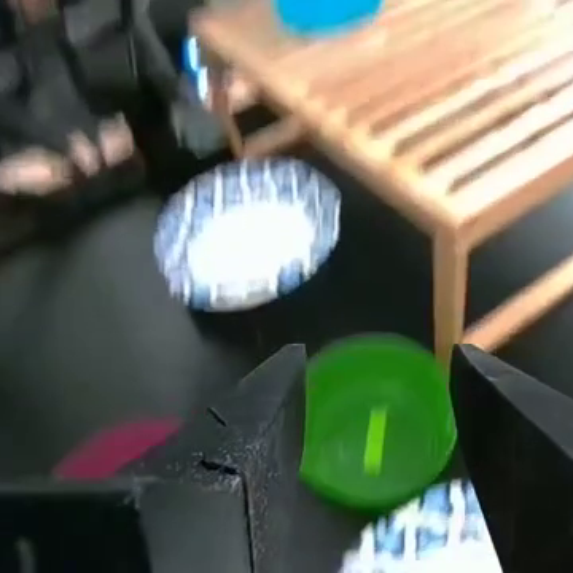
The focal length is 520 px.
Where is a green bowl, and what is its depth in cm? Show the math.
Position in the image: (376, 417)
Edge pixels: (374, 508), (386, 336)
Apparent span = sqrt((386 - 374)**2 + (508 - 336)**2) = 172 px
Real span ~ 12.0 cm
Distance = focal length * real span / apparent span = 520 * 12.0 / 172 = 36.3 cm
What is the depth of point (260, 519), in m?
0.07
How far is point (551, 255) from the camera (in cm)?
48.1
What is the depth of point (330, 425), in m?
0.40
